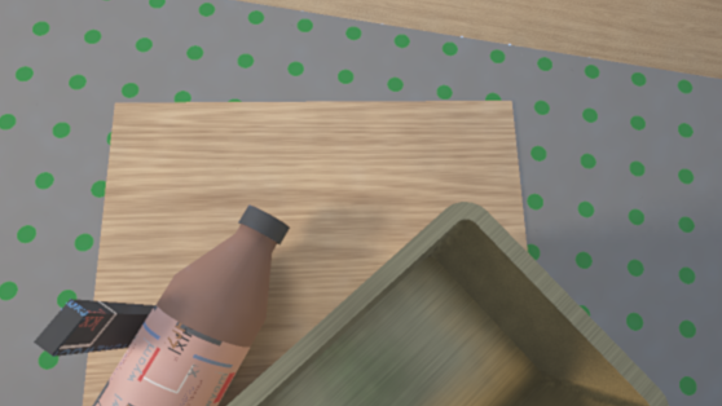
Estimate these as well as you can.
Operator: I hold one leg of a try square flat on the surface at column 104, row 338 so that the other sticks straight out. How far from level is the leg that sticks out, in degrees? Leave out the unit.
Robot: 0
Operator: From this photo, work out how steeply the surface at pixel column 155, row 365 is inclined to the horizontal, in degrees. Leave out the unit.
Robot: 4
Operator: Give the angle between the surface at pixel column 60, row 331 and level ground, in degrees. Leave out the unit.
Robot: 1
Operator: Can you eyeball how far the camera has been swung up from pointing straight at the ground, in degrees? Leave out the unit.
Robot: 16
